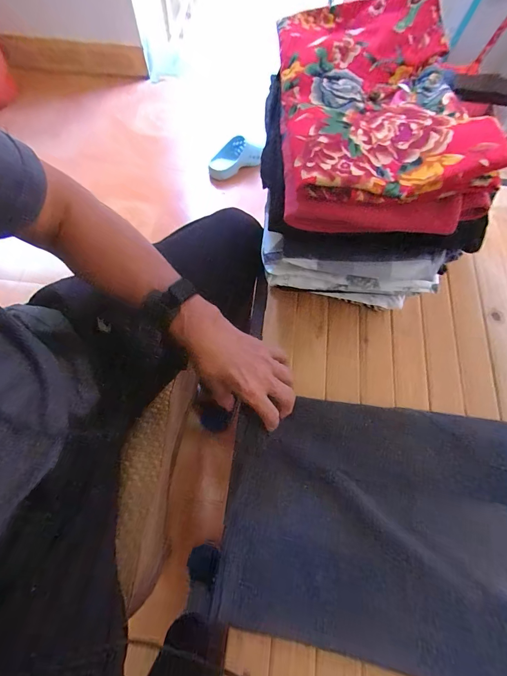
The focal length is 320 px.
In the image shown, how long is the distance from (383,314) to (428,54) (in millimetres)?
344

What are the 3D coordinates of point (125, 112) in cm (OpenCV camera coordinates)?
(-52.0, -91.9, 127.2)

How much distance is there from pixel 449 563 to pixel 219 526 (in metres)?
0.46

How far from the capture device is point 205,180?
43.67 inches

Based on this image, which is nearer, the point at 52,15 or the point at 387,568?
the point at 387,568

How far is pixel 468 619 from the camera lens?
0.38 metres

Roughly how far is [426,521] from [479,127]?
0.45 meters

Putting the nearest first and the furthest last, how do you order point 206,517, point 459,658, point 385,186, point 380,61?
point 385,186
point 459,658
point 380,61
point 206,517

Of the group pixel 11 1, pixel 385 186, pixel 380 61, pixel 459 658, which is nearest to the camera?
pixel 385 186

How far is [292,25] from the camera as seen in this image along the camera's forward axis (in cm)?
41.1

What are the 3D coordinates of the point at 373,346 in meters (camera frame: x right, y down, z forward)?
(0.195, 0.012, 0.537)

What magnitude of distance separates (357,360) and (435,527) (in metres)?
0.23

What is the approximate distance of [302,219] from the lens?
1.101 feet

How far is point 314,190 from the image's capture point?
0.31 m

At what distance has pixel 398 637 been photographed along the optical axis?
1.198 ft

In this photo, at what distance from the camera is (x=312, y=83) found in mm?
380

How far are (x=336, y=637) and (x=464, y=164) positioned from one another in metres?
0.50

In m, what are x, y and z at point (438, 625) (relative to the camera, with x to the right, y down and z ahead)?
(0.203, 0.314, 0.373)

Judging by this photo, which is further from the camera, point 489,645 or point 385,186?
point 489,645

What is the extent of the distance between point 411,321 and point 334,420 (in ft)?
0.71

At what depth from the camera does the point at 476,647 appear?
0.36 m

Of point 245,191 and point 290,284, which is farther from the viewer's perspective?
point 245,191

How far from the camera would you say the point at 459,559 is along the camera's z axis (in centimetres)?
40.1
